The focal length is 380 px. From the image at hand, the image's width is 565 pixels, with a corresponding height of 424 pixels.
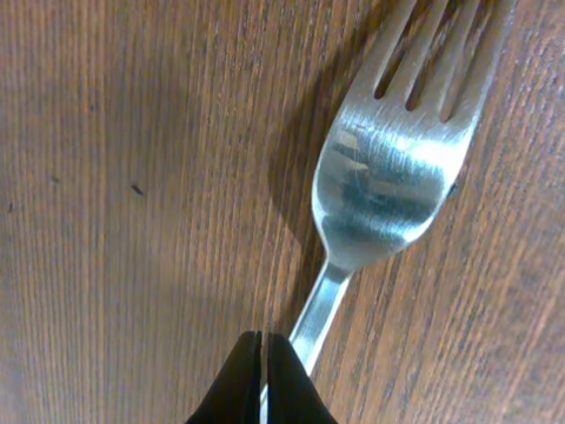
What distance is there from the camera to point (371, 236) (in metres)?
0.09

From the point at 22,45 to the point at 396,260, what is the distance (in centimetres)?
12.8

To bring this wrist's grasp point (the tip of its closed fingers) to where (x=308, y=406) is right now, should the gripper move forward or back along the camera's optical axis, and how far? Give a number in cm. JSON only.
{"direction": "back", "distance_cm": 3.5}

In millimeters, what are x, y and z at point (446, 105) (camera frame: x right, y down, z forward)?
(36, -23, 86)

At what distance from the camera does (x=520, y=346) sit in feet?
0.32

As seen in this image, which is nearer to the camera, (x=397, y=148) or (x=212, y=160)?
(x=397, y=148)

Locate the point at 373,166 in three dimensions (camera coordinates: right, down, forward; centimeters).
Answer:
(2.0, -1.0, 8.7)

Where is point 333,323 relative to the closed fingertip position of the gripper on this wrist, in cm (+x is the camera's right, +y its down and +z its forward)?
(2.0, -0.3, 1.3)

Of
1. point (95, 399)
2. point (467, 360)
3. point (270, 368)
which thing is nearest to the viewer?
point (270, 368)

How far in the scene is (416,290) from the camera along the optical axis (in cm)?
10.0

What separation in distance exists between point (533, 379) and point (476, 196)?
49 mm

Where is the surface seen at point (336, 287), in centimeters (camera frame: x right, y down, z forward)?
(1.4, 2.0, 10.2)

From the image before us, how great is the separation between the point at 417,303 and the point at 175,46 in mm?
93

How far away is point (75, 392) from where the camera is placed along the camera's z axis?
0.480 ft

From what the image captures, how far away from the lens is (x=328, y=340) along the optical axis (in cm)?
11.0

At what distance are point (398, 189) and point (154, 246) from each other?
75 mm

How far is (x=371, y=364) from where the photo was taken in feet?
0.35

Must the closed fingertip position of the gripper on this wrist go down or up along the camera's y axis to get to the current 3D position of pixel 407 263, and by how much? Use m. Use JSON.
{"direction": "up", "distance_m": 0.022}

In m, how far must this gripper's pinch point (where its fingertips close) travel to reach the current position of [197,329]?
0.04

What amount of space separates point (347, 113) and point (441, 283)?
0.05m

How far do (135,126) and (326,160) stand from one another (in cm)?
5.9

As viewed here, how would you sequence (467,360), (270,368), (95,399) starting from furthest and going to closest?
(95,399)
(467,360)
(270,368)

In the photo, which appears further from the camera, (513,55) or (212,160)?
(212,160)

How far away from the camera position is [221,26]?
0.315 ft

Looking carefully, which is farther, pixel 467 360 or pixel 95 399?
pixel 95 399

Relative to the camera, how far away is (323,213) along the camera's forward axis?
92mm

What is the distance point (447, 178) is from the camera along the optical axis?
0.09 metres
